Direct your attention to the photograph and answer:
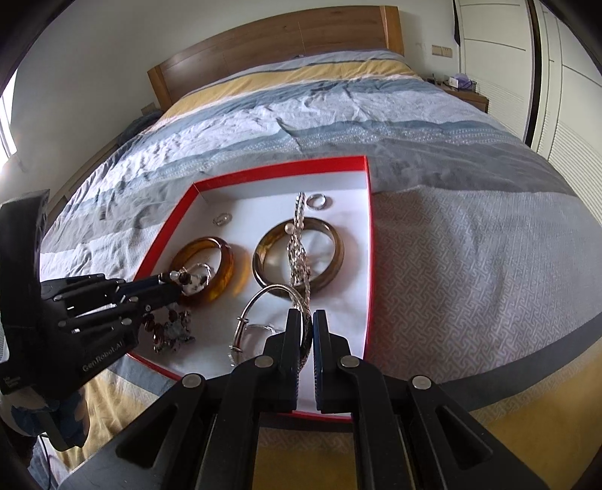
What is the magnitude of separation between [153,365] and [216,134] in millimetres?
590

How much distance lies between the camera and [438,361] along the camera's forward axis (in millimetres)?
118

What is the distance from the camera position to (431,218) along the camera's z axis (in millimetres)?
188

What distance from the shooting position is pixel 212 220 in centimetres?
25.4

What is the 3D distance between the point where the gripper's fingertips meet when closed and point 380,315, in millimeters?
51

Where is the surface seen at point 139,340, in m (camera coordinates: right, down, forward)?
(-0.159, 0.080, 0.170)

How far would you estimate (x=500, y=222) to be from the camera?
17.0 cm

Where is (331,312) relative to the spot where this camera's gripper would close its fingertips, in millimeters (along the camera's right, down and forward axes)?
(16, 2, 28)

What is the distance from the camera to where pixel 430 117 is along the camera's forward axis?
1.269 feet

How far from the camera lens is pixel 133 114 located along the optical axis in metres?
1.35

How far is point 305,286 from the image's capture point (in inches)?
6.34

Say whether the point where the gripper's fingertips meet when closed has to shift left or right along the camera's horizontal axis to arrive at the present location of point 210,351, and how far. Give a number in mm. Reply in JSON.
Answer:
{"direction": "left", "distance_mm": 74}

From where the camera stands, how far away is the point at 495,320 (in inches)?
4.74

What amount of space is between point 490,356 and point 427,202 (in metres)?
0.15

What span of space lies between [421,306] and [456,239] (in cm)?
7.4

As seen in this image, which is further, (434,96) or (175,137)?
(175,137)

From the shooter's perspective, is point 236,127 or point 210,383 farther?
point 236,127

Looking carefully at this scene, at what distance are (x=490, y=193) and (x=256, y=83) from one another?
1216 millimetres

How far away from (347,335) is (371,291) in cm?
3.5

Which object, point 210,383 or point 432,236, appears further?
point 432,236

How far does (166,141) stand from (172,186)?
505 mm

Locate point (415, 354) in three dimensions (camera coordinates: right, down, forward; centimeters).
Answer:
(6.9, 6.1, 12.5)

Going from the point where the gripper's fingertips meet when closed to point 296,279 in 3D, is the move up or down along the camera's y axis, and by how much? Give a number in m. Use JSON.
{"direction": "up", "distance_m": 0.021}

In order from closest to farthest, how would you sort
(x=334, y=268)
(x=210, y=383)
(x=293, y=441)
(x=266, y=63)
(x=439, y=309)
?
(x=210, y=383) < (x=293, y=441) < (x=439, y=309) < (x=334, y=268) < (x=266, y=63)

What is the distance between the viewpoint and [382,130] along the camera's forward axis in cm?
34.9

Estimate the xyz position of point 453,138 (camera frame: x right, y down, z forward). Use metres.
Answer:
(0.256, -0.205, 0.305)

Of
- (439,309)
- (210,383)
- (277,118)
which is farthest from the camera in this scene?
(277,118)
